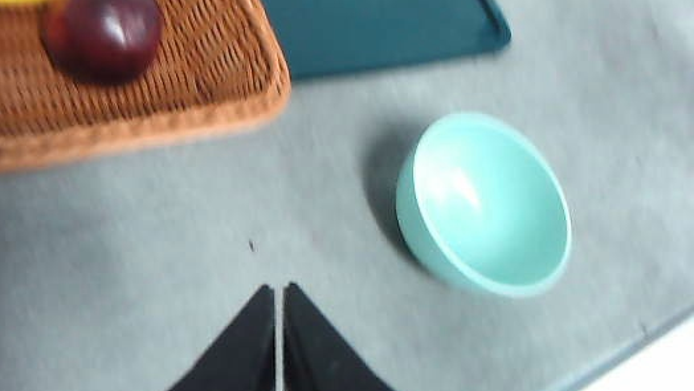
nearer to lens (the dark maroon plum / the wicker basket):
The dark maroon plum.
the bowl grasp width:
11.7 centimetres.
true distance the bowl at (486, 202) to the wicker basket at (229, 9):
23.9 centimetres.
